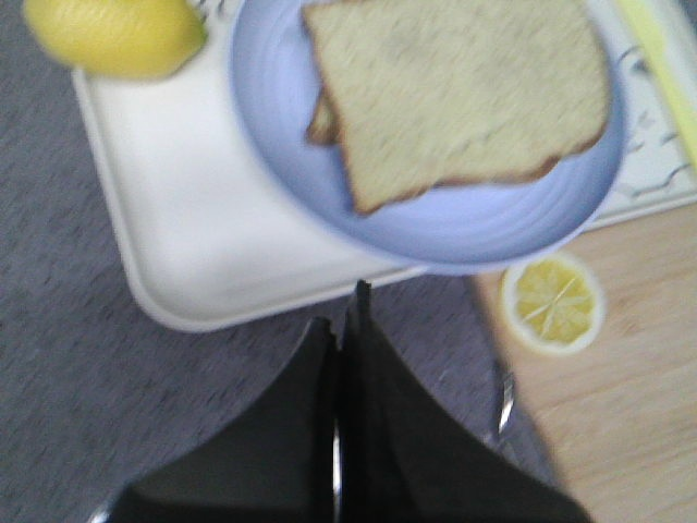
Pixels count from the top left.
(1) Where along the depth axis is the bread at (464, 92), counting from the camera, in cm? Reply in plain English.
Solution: The bread at (464, 92) lies at roughly 26.1 cm from the camera.
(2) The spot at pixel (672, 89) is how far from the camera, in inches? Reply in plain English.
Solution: The distance between the lens and the spot at pixel (672, 89) is 13.4 in.
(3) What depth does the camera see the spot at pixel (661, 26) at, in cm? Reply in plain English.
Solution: From the viewpoint of this photo, the spot at pixel (661, 26) is 35.0 cm away.
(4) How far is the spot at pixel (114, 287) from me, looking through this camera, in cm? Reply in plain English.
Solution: Along the camera's viewing axis, the spot at pixel (114, 287) is 27.2 cm out.
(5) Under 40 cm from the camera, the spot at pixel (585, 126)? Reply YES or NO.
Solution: YES.
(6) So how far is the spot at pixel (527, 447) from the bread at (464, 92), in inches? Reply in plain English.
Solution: The distance from the spot at pixel (527, 447) to the bread at (464, 92) is 7.3 in.
